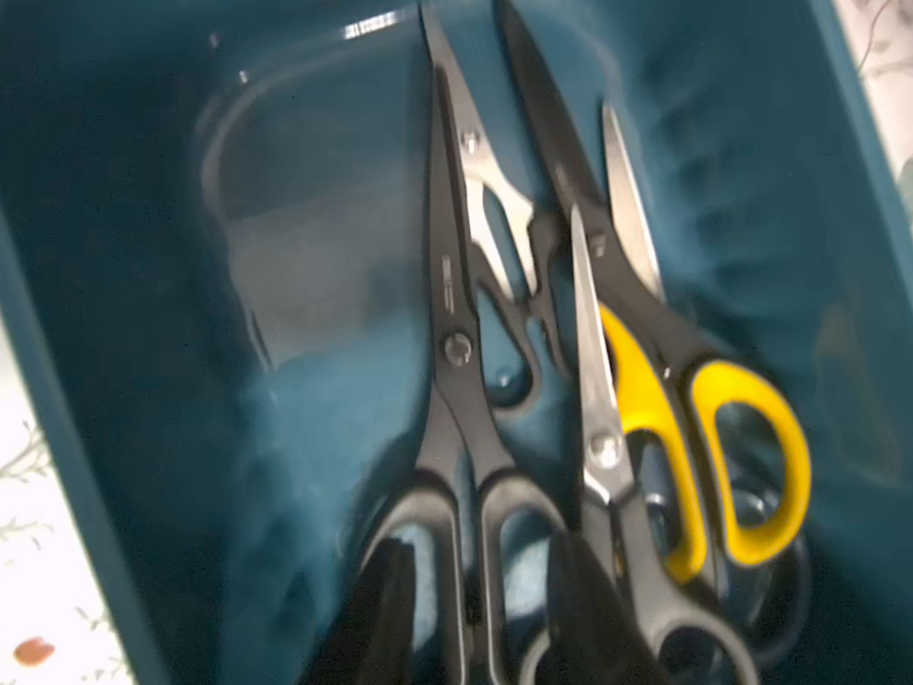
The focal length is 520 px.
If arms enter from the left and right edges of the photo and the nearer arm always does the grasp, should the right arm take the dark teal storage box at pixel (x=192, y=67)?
no
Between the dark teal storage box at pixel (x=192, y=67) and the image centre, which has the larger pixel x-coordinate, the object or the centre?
the centre
